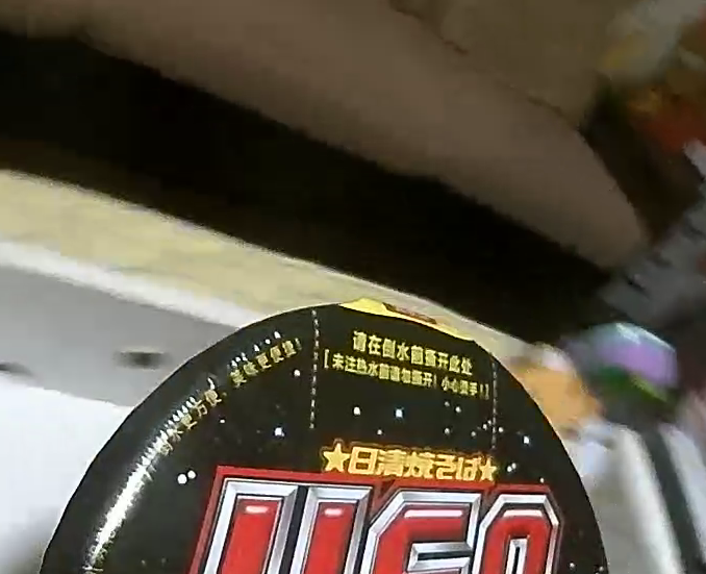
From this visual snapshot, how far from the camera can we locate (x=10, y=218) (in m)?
0.413

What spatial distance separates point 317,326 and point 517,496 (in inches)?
2.28

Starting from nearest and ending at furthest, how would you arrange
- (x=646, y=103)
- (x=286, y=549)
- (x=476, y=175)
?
1. (x=286, y=549)
2. (x=476, y=175)
3. (x=646, y=103)

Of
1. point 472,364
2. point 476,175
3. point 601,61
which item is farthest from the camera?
point 601,61

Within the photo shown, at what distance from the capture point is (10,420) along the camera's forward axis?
1.052 feet

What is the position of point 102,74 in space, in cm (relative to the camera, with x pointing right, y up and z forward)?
(-35.0, 32.1, 84.6)

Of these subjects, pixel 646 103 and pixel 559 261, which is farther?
pixel 646 103

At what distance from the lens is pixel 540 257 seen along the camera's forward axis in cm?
134.0

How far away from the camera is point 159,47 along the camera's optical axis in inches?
33.14

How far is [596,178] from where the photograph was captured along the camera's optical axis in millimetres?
1406

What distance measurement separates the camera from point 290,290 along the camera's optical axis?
536mm

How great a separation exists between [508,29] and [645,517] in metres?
1.248

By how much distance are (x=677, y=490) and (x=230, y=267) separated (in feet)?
1.448

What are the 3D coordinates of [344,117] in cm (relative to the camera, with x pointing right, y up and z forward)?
(-1.1, 27.1, 99.6)

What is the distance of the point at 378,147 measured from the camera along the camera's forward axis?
1.049 meters

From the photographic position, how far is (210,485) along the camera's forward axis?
9.0 centimetres

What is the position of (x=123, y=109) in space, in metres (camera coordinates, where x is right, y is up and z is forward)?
(-0.335, 0.277, 0.899)

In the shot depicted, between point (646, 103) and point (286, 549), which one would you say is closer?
point (286, 549)

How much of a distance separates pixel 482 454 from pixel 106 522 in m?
0.076

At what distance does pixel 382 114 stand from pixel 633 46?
1.297m

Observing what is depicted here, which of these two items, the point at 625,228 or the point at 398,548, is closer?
the point at 398,548

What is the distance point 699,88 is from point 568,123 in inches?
25.20

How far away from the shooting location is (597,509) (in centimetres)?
54.6
